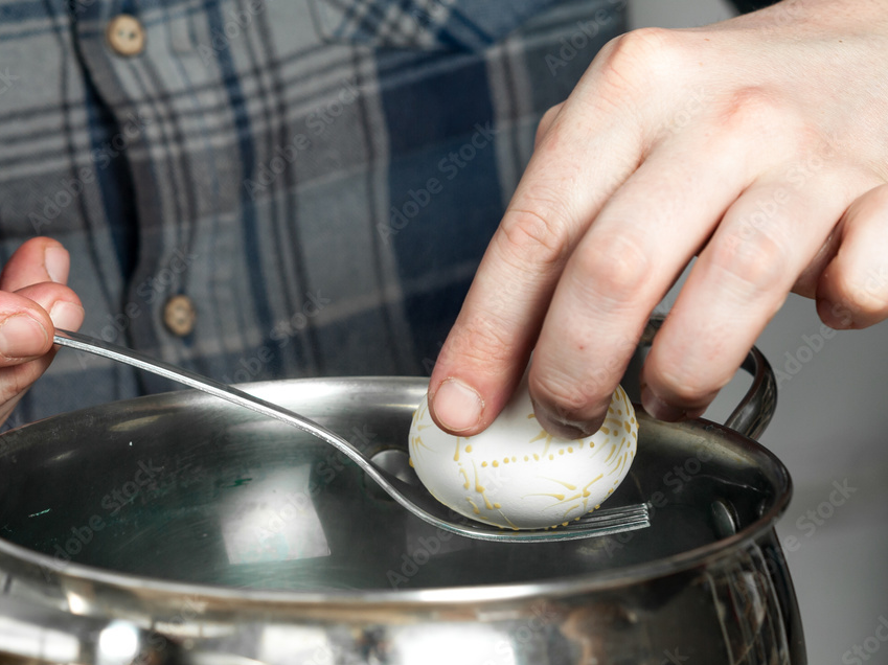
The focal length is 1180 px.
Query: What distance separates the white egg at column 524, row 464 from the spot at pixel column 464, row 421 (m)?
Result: 0.030
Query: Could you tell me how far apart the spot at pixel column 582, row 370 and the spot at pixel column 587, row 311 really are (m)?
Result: 0.014
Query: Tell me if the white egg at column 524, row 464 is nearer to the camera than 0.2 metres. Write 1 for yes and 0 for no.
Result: 0
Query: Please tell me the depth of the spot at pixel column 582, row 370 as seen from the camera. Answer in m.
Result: 0.249
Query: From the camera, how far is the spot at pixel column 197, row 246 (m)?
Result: 0.408
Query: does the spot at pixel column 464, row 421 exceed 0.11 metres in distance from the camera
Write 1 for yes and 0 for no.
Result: 1
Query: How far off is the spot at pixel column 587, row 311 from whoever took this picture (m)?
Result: 0.243
